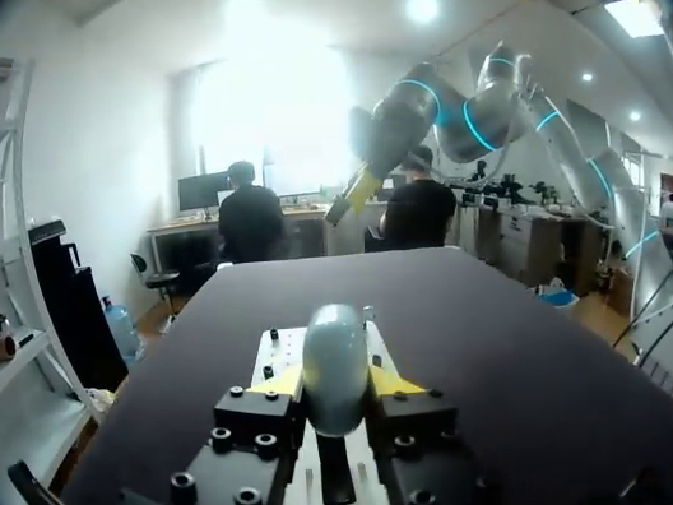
[request] Estimate depth: the case at (337, 365).
[reply] 0.09 metres
[request] Which of point (488, 337) and point (156, 140) is at the greater distance from the camera?
[reply] point (156, 140)
[request] How far back from the lens is point (121, 269)?
[reply] 1.69 metres
[request] Given point (473, 203) and point (301, 138), return the one farther from the camera.
[reply] point (301, 138)
